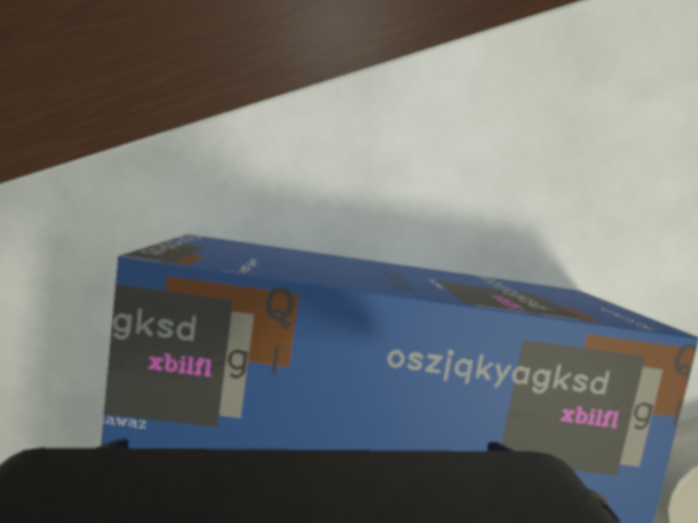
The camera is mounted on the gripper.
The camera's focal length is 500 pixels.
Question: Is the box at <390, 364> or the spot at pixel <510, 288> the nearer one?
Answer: Looking at the box at <390, 364> and the spot at pixel <510, 288>, the camera sits closer to the box at <390, 364>.

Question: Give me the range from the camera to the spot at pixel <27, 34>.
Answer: The camera depth at the spot at pixel <27, 34> is 1094 mm.

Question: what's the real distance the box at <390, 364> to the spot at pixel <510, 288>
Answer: Straight-line distance, the box at <390, 364> to the spot at pixel <510, 288>: 95 mm.

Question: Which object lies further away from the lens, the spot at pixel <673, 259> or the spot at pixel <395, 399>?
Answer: Of the spot at pixel <673, 259> and the spot at pixel <395, 399>, the one with the larger depth is the spot at pixel <673, 259>.

